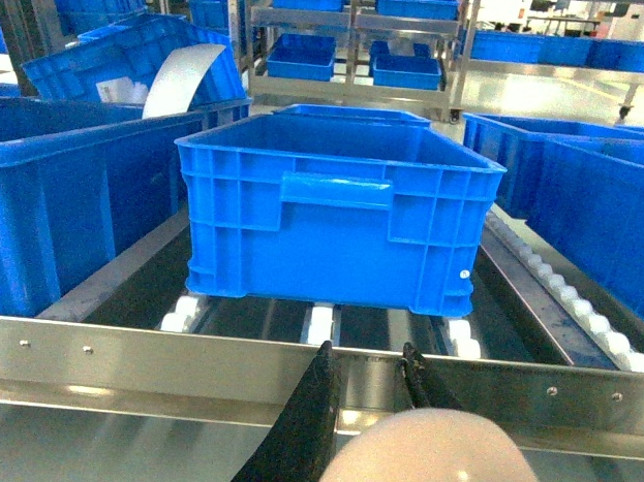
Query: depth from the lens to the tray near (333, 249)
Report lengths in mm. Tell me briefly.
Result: 411 millimeters or so.
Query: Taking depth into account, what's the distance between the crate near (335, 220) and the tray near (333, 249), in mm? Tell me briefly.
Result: Roughly 31 millimeters in a straight line.
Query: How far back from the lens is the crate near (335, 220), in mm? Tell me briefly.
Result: Depth: 399 millimeters.
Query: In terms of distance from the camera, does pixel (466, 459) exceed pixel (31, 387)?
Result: no
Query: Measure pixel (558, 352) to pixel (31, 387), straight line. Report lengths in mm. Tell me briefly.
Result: Around 479 millimeters.
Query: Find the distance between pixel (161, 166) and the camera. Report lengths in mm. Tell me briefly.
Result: Roughly 586 millimeters.
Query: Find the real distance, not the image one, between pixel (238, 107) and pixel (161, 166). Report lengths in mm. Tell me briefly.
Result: Roughly 420 millimeters.
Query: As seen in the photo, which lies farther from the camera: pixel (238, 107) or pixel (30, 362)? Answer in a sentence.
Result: Pixel (238, 107), it's more distant.
